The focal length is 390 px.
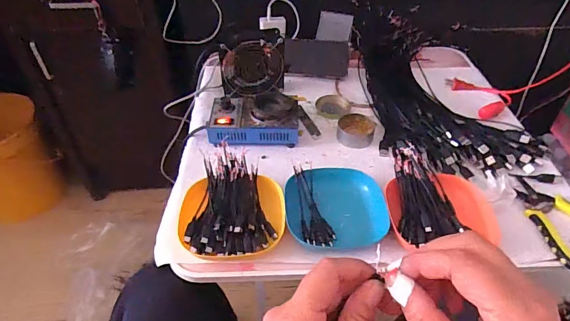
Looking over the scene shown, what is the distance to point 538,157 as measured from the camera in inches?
24.88

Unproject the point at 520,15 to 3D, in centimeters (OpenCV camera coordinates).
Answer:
(51.2, -31.5, 85.4)

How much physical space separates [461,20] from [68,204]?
3.936 feet

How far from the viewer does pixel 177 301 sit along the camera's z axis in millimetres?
510

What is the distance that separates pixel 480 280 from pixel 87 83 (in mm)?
976

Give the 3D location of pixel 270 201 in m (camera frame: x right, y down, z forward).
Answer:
(-0.020, 0.057, 0.541)

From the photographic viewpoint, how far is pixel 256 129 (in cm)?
64.1

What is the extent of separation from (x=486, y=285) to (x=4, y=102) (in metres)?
1.30

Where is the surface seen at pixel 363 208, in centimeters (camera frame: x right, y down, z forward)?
(10.9, 6.6, 54.6)

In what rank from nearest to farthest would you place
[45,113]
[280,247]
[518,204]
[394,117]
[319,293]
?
[319,293] < [280,247] < [518,204] < [394,117] < [45,113]

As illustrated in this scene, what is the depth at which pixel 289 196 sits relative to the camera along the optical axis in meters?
0.55

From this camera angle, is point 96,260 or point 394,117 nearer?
point 394,117

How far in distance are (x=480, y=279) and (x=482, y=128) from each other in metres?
0.51

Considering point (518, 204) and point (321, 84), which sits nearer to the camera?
point (518, 204)

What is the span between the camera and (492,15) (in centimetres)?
86.4

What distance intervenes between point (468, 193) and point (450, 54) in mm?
448

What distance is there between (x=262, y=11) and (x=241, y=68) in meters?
0.18

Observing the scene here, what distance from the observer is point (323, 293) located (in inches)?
9.37

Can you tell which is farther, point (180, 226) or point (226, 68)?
point (226, 68)

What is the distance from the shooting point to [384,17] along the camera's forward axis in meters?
0.87

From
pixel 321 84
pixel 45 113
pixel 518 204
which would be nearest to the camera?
pixel 518 204

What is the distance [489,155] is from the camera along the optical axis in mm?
620

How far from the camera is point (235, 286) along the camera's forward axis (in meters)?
0.57
